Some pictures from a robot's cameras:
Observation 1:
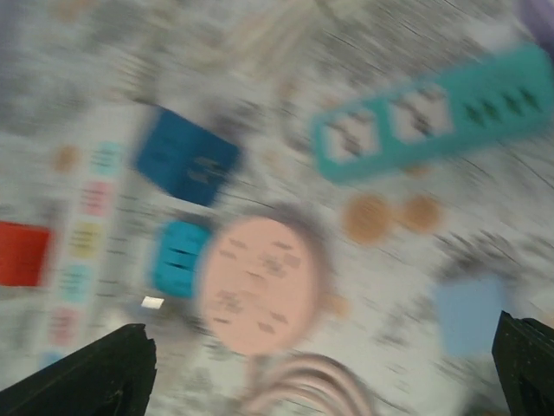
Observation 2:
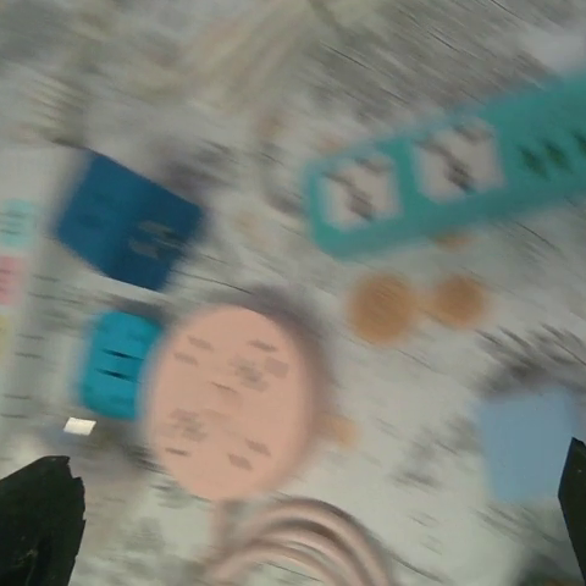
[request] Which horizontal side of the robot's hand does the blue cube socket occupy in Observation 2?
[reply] left
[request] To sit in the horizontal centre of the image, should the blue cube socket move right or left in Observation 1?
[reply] right
